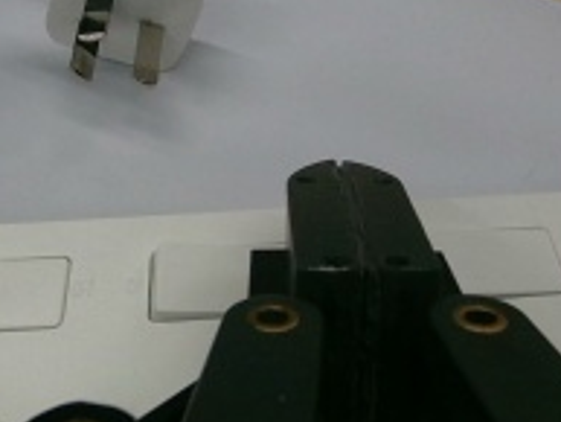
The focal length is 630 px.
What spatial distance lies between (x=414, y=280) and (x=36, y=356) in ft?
0.21

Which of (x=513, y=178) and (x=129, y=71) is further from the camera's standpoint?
(x=129, y=71)

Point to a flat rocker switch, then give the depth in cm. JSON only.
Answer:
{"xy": [199, 275], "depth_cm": 11.2}

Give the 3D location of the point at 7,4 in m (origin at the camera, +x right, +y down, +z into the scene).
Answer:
(-0.086, -0.065, 0.195)

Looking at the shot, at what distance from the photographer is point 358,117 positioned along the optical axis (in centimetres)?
16.9

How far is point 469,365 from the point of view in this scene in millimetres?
63

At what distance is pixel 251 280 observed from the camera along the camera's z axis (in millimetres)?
93

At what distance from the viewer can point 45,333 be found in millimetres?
106

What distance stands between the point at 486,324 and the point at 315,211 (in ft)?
0.09

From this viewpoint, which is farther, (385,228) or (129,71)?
(129,71)

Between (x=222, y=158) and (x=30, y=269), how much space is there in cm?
6.1

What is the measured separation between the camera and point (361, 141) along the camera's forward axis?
164 millimetres

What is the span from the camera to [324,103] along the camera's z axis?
0.17 metres

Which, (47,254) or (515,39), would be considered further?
(515,39)

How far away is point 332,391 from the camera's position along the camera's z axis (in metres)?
0.08

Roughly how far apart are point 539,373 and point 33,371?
0.252 ft

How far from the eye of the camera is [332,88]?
175 millimetres

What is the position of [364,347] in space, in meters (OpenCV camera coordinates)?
(0.010, 0.016, 0.078)
